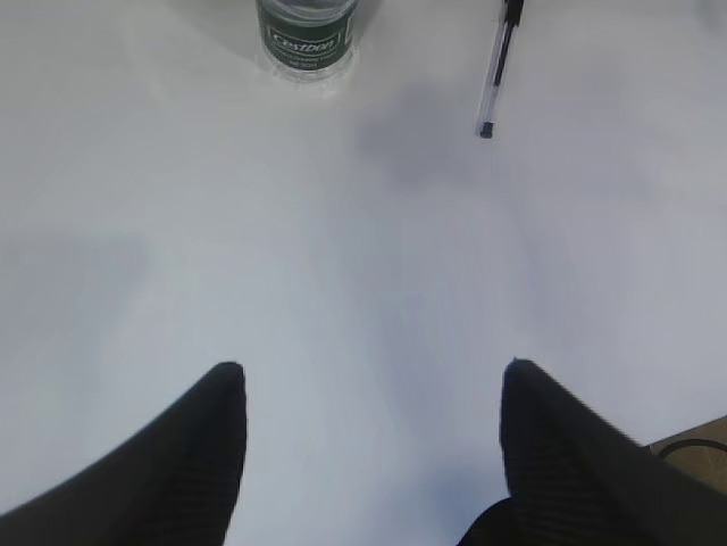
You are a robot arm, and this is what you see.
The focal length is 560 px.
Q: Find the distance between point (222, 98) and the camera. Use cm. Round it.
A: Around 37 cm
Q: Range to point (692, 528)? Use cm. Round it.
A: Around 6 cm
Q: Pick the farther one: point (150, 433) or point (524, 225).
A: Point (524, 225)
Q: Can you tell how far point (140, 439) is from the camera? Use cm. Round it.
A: Around 9 cm
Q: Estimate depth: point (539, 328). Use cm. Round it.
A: Around 37 cm
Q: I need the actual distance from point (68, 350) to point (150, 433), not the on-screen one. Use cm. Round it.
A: Around 29 cm
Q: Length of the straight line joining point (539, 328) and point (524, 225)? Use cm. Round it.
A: Around 7 cm
